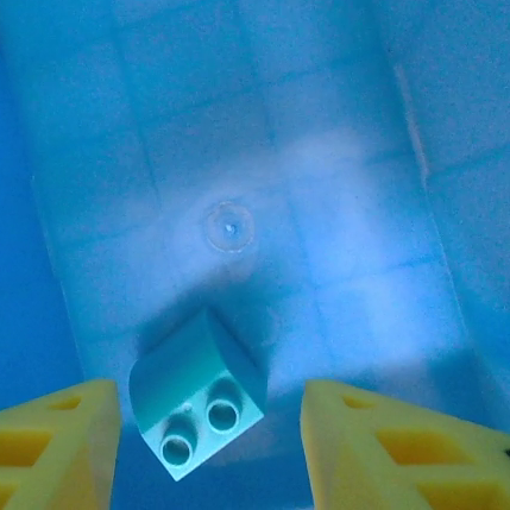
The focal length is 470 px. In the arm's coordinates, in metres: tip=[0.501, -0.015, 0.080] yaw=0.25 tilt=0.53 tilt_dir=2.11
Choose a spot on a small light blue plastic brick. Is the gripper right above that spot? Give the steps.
Small light blue plastic brick: pixel (196, 390)
Going straight down, the gripper lands at: (231, 360)
Gap right in the image ≈ -0.009 m
Gap up in the image ≈ -0.007 m
Image right, in the arm's axes = (cos(yaw), sin(yaw)) = (cos(0.25), sin(0.25)) = (0.969, 0.247)
Image up, in the arm's axes = (-sin(yaw), cos(yaw)) = (-0.247, 0.969)
Move = gap right × image right + gap up × image up = -0.009 × (0.969, 0.247) + (-0.007) × (-0.247, 0.969) = (-0.007, -0.009) m
Target = tip + move = (0.501, -0.015) + (-0.007, -0.009) = (0.494, -0.024) m
Distance to move = √((-0.007)² + (-0.009)²) = 0.011 m
Lined up (within 0.02 m)? 0.011 < 0.02, so yes
